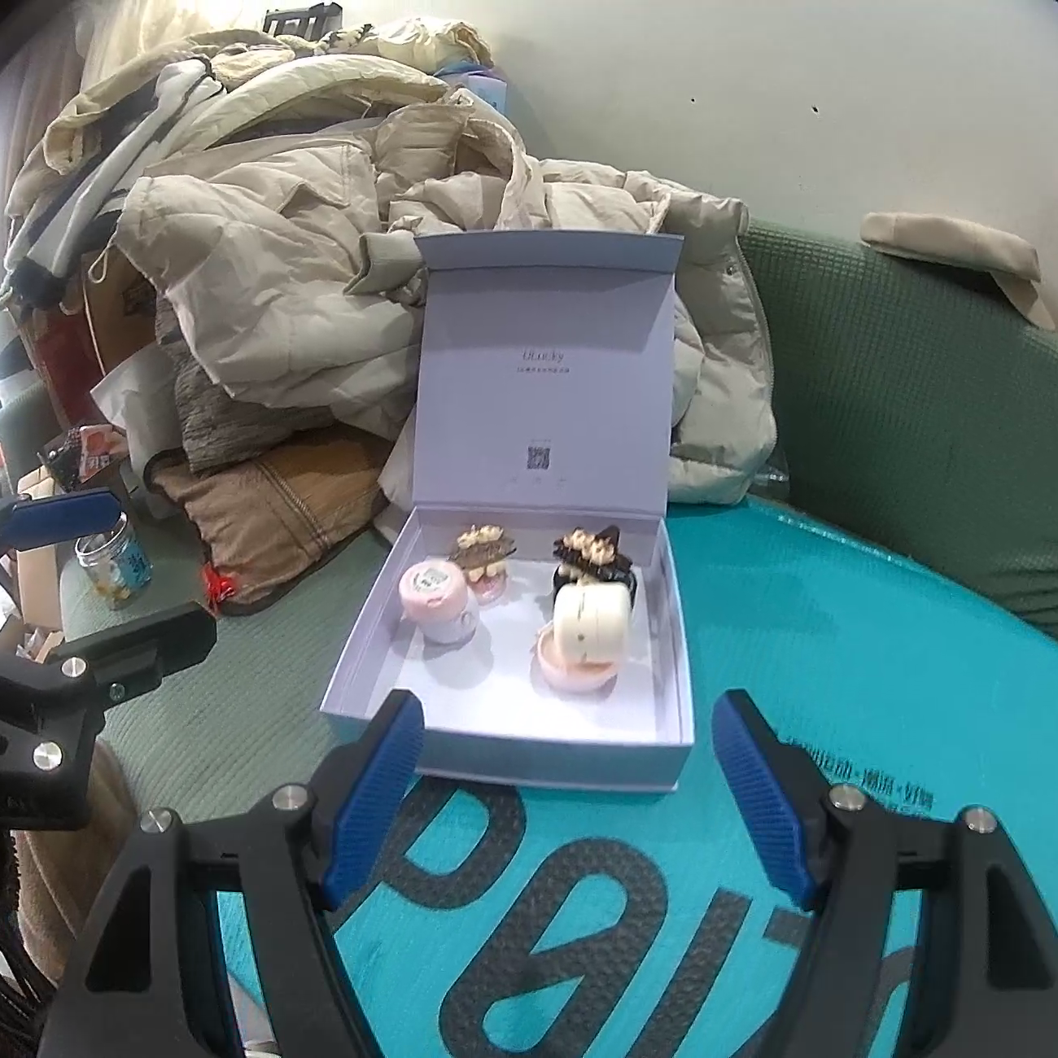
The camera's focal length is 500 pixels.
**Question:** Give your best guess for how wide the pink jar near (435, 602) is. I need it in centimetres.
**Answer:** 5.3 cm, roughly.

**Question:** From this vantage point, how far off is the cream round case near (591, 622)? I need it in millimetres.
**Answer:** Roughly 314 mm.

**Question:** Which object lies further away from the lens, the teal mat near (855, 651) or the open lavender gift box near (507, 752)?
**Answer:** It's the teal mat.

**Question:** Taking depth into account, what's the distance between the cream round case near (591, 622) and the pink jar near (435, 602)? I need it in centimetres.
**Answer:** I'd say 11.0 cm.

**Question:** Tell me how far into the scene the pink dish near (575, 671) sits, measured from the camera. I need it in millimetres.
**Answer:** Looks like 339 mm.

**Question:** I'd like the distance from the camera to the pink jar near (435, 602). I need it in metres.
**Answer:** The camera is 0.339 m from the pink jar near (435, 602).

